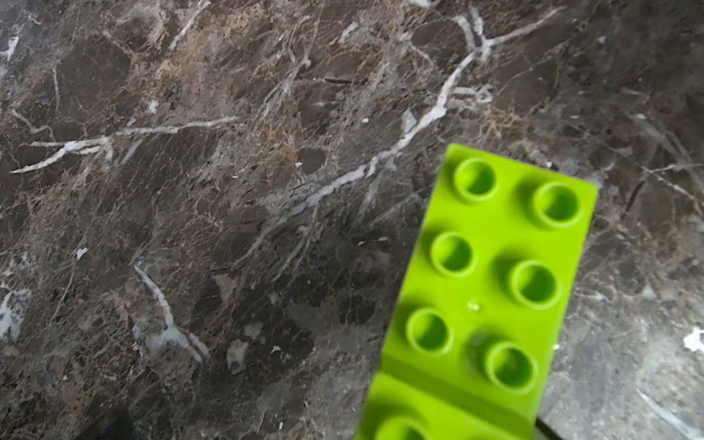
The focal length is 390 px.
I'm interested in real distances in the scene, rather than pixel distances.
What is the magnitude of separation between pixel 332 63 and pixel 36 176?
8.48 inches

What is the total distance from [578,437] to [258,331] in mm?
158

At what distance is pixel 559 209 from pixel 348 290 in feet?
0.461

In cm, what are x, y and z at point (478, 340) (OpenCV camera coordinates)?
(2.5, 2.2, 8.2)

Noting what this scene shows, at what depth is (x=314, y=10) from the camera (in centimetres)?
24.9

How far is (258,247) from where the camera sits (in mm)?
224

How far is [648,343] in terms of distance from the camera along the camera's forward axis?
0.649 feet

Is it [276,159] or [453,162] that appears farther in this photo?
[276,159]

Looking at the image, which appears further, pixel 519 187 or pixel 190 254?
pixel 190 254

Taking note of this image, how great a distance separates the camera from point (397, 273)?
214 millimetres

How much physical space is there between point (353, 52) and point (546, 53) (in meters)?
0.108

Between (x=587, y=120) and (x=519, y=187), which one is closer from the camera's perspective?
(x=519, y=187)

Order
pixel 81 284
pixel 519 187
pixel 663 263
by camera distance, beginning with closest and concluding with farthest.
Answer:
pixel 519 187 < pixel 663 263 < pixel 81 284

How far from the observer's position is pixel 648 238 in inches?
8.11

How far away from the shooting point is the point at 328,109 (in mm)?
235

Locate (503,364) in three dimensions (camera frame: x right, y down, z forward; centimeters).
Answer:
(2.9, 2.6, 8.1)

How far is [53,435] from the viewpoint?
21.4cm

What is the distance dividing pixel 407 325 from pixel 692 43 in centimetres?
24.0

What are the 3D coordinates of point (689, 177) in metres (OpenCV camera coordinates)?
(0.162, -0.020, 0.209)

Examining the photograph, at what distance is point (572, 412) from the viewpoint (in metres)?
0.195

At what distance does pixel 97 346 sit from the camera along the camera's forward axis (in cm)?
22.2

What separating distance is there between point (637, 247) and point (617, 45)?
0.103 meters

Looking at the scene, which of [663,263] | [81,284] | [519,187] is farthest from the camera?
[81,284]
